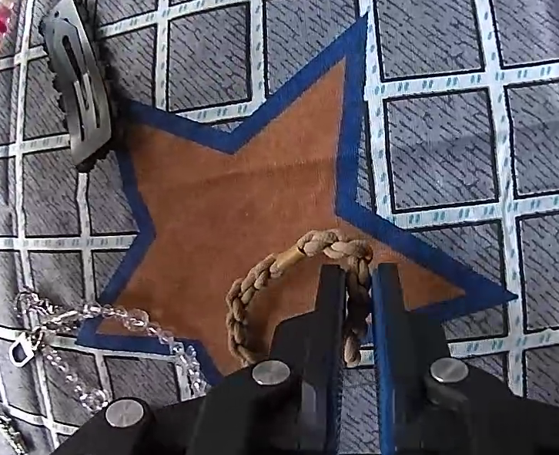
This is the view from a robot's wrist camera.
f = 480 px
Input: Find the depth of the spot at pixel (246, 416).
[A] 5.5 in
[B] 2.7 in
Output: [B]
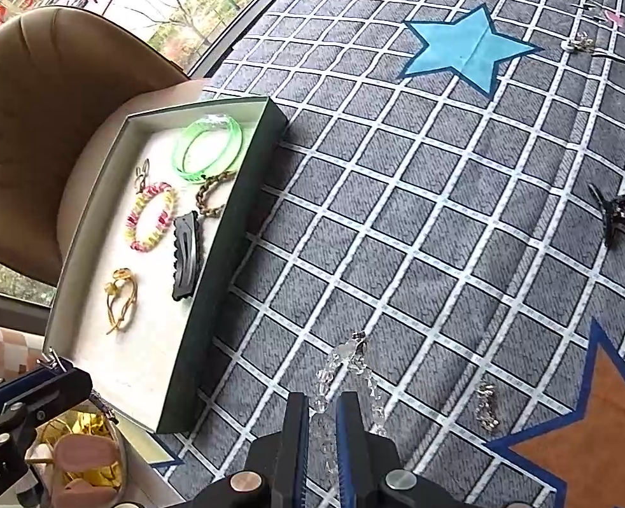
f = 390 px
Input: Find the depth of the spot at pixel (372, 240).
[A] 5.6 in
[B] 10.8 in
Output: [B]
